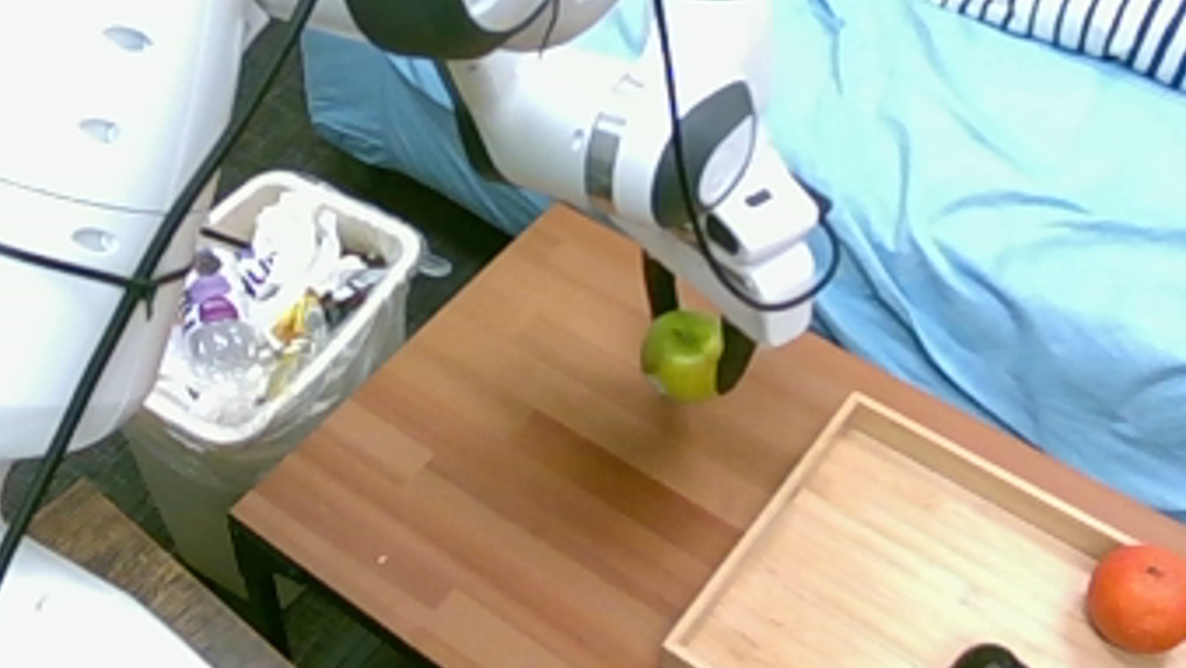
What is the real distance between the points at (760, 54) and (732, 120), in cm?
7.7
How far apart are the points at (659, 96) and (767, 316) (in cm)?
19.8
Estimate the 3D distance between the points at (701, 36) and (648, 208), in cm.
11.2
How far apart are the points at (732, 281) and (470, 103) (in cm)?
25.1
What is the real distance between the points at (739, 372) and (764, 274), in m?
0.149
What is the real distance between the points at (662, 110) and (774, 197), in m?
0.150
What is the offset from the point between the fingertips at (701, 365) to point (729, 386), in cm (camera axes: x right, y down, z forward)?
1.5, 1.4, -3.7
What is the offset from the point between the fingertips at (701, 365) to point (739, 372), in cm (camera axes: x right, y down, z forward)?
2.1, 0.3, -4.4
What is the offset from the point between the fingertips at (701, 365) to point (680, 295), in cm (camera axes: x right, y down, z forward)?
-1.8, -5.6, -0.7
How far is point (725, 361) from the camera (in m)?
1.044
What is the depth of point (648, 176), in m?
0.833
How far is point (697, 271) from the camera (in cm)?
101.1
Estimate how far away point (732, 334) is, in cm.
101.7
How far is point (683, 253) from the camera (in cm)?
101.9
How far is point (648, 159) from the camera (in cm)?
83.0
